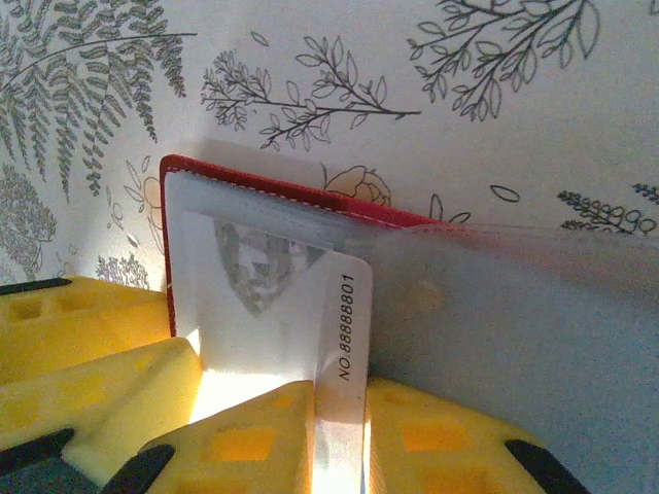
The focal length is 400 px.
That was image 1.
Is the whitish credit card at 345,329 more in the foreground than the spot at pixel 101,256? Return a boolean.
true
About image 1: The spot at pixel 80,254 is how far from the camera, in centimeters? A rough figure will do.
approx. 17 cm
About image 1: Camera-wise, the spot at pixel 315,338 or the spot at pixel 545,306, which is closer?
the spot at pixel 545,306
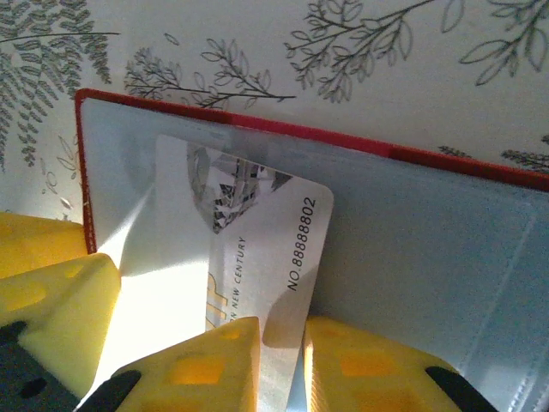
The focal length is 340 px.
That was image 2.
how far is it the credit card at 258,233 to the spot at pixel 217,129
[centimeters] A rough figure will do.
approx. 3 cm
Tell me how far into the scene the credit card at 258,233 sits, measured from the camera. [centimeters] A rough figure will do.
approx. 9 cm
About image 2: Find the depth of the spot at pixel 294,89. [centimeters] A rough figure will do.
approx. 9 cm
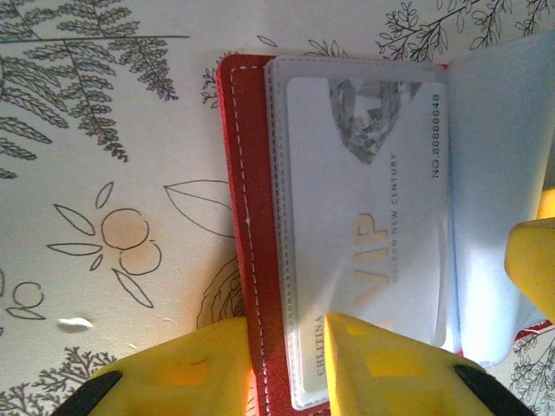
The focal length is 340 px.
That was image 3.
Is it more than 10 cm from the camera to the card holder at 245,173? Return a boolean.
false
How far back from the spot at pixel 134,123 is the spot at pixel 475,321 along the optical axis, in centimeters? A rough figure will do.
approx. 3 cm
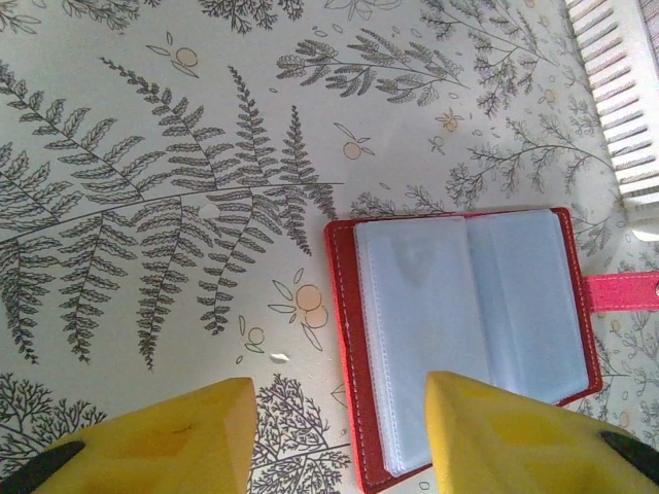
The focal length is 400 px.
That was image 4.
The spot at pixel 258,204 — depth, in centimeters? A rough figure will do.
approx. 15 cm
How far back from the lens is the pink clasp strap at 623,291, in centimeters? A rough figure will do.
approx. 22 cm
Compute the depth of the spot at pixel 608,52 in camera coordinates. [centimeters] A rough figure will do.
approx. 26 cm
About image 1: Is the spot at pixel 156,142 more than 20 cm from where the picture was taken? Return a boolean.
false
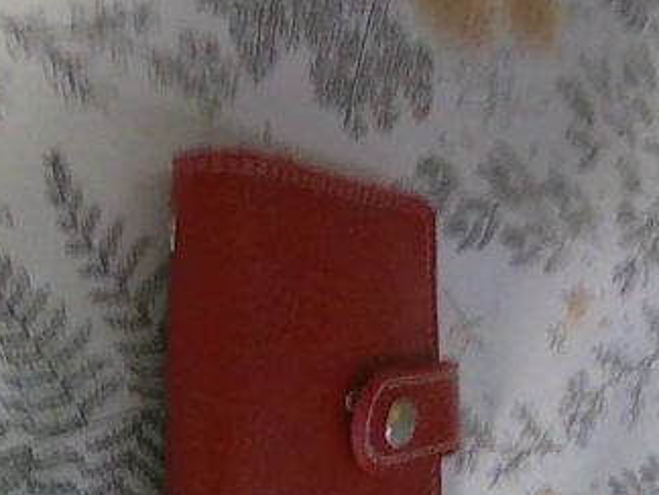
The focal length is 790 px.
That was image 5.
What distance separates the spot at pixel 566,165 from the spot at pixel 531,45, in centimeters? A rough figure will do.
approx. 4 cm
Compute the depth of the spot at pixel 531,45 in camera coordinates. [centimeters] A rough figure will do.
approx. 26 cm
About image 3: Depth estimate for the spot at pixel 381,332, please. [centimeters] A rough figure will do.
approx. 8 cm
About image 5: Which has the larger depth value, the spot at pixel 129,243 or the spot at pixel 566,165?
the spot at pixel 566,165
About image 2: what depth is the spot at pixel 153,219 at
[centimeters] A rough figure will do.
approx. 11 cm
